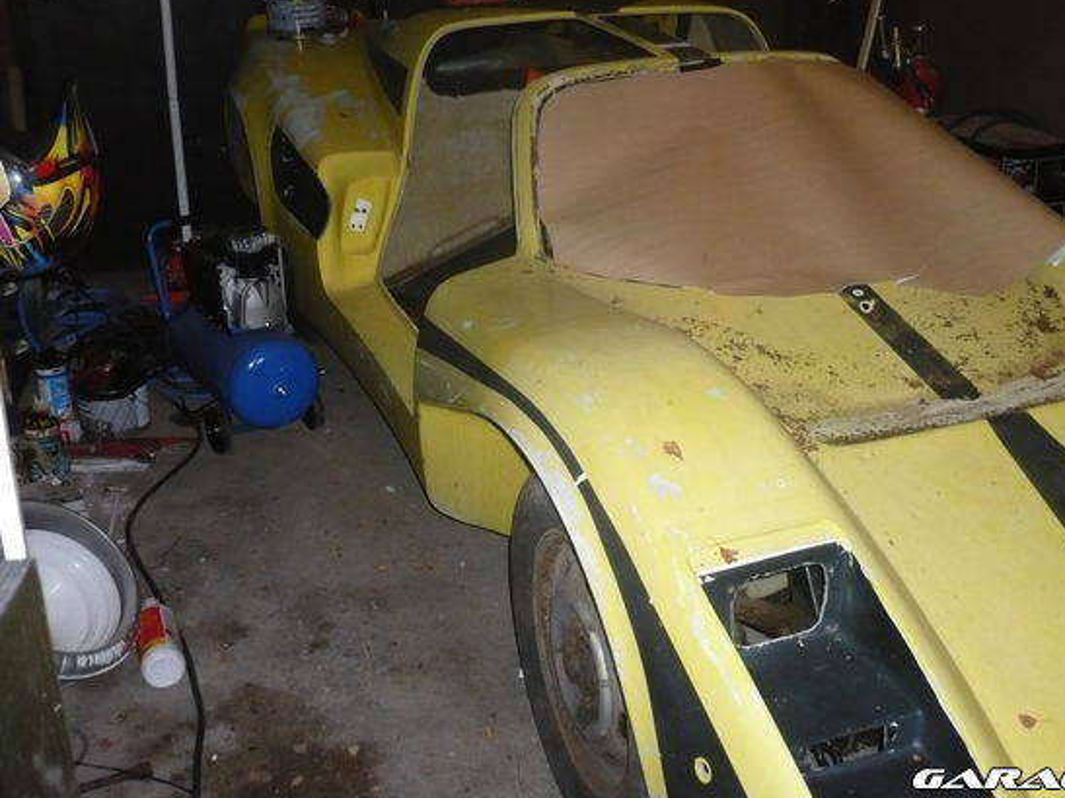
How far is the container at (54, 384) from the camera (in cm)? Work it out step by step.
Edges: (50, 348), (60, 419)
Actual span: about 21.9 cm
Apparent span = sqrt((60 - 50)^2 + (419 - 348)^2) = 72 px
Focal length: about 1260 px
Distance = focal length * actual span / apparent span = 1260 * 21.9 / 72 = 383.2 cm
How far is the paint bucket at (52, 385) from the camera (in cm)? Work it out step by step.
Edges: (49, 350), (58, 420)
Actual span: about 21.3 cm
Apparent span = sqrt((58 - 49)^2 + (420 - 350)^2) = 71 px
Distance = focal length * actual span / apparent span = 1260 * 21.3 / 71 = 378.0 cm
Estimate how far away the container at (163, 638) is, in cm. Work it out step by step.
Edges: (146, 599), (168, 688)
Actual span: about 18.7 cm
Apparent span = sqrt((168 - 146)^2 + (688 - 599)^2) = 92 px
Distance = focal length * actual span / apparent span = 1260 * 18.7 / 92 = 256.1 cm
